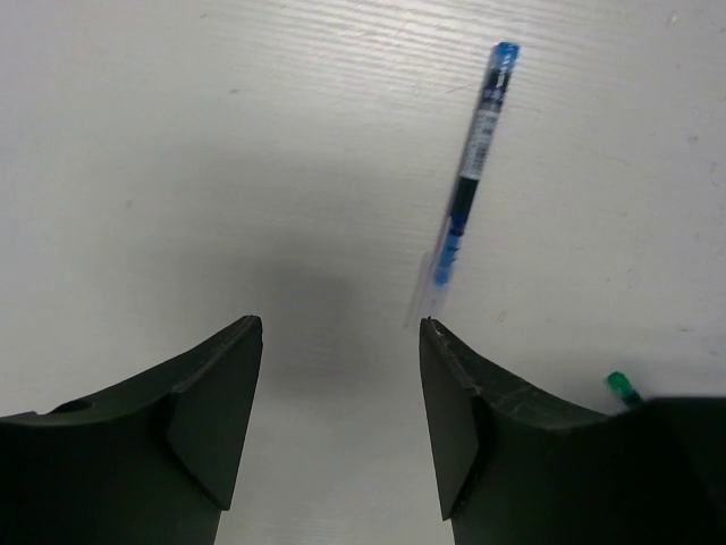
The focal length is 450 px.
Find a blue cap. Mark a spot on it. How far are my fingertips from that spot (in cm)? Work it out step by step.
Where the fingertips would meet: at (338, 327), depth ≈ 14.9 cm
Blue cap: at (507, 50), depth ≈ 18.8 cm
Ahead = object depth − fingertip depth = 18.8 − 14.9 = 3.9 cm
Right of the fingertips ≈ 7.1 cm
Down from the fingertips ≈ -11.3 cm
Straight-line distance = √(ahead² + right² + down²) = √(3.9² + 7.1² + (-11.3)²) = 13.9 cm
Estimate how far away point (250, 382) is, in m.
0.14
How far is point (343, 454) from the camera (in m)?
0.27
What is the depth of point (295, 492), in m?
0.28
